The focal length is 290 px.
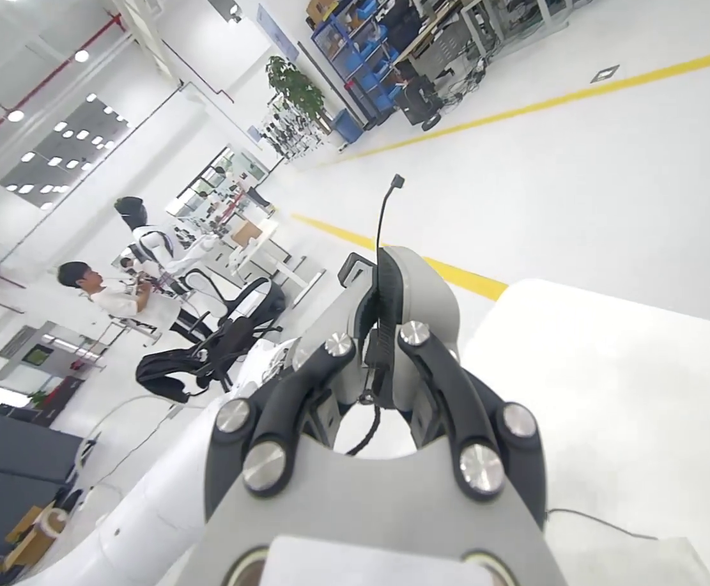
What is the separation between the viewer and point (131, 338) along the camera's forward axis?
16.807ft

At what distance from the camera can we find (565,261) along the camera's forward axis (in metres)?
1.202

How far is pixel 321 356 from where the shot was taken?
0.274 feet

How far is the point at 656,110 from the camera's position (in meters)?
1.235

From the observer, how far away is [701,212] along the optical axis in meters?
0.924

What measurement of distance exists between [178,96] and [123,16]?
1341 mm

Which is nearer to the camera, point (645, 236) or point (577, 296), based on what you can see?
point (577, 296)

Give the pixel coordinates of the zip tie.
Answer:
(379,237)

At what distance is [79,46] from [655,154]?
8.251 metres

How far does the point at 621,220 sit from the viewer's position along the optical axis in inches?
43.81

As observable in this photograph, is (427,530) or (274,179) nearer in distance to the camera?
(427,530)

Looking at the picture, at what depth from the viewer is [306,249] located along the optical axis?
3.587 m

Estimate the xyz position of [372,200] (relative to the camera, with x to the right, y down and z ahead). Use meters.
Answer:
(0.211, -1.046, 3.096)

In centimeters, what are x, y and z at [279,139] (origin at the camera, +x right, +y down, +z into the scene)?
(-169.6, -351.9, 626.5)

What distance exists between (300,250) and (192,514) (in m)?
3.525

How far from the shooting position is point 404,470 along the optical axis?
0.211 feet

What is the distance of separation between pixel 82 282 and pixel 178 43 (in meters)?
5.820

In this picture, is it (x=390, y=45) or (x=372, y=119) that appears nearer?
(x=390, y=45)
